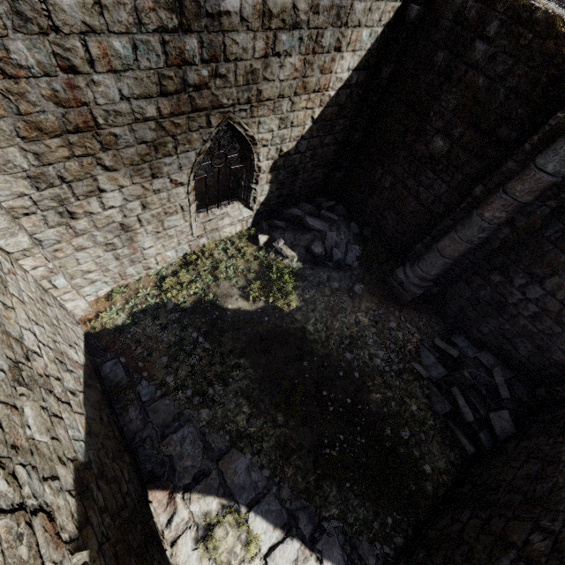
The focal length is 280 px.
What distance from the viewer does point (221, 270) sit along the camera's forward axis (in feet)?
28.1

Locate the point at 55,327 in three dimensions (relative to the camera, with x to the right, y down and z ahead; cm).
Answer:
(-424, 85, 527)

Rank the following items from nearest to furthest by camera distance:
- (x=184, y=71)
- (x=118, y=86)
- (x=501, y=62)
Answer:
1. (x=118, y=86)
2. (x=184, y=71)
3. (x=501, y=62)

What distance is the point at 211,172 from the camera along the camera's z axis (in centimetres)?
1039

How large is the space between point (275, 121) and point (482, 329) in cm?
793

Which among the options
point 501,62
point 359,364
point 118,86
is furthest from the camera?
point 359,364

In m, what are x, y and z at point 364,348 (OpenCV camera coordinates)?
(2.37, 1.91, 8.19)

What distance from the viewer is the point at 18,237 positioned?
4.62m

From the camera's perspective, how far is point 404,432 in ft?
23.8

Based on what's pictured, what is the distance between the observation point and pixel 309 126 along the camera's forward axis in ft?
24.2

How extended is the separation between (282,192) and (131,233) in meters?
4.62

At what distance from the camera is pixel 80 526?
9.26 feet

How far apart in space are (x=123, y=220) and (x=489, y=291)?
9.24 meters

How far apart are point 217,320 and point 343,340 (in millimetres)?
3654

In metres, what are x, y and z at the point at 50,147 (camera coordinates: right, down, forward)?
(-3.52, -2.05, 4.30)

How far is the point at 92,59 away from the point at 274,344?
6.60 metres

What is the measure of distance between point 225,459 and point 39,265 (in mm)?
5552

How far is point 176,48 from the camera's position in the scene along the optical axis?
4223 millimetres

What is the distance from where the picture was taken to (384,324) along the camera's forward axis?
28.4 feet

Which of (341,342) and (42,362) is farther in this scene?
(341,342)

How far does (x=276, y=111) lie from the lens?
638cm

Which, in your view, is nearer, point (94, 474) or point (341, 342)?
point (94, 474)

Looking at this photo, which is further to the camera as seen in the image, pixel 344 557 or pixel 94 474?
pixel 344 557
